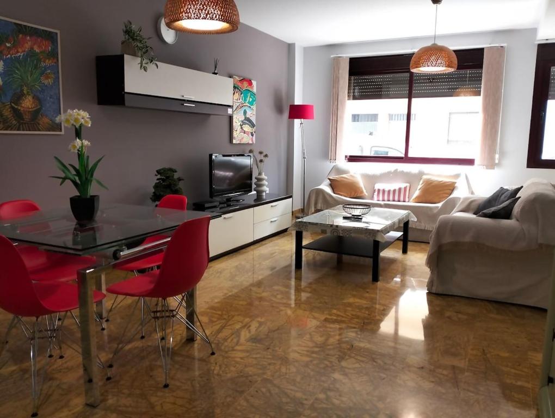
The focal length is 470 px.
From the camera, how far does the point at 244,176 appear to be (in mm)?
5664

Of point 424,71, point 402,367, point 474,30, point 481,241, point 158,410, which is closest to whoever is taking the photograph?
point 158,410

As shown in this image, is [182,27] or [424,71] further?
[424,71]

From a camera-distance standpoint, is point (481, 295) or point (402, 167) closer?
point (481, 295)

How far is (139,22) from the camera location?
438cm

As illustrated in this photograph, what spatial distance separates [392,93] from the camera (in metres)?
7.05

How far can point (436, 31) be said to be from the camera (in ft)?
20.6

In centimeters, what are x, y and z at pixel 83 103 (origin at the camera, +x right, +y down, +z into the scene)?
(-162, -88, 388)

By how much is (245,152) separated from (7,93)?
3300 mm

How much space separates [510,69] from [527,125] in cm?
78

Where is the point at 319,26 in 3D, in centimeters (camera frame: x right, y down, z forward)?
(54, -236, 601)

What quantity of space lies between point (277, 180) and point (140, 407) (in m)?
5.16

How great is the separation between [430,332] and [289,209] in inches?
132

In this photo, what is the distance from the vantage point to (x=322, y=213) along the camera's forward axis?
4902 millimetres

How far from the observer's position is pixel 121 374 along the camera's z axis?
2.52 m

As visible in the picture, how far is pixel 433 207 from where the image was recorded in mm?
5711

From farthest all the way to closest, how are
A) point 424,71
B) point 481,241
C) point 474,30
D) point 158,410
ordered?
point 474,30
point 424,71
point 481,241
point 158,410

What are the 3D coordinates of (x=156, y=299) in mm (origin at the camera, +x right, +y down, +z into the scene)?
(-956, 711, 3674)

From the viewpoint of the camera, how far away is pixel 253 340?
2.95 m

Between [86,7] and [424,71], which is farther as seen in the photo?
[424,71]

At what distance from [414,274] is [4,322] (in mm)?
3414

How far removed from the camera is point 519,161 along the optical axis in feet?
20.5

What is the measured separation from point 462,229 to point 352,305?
1.07m
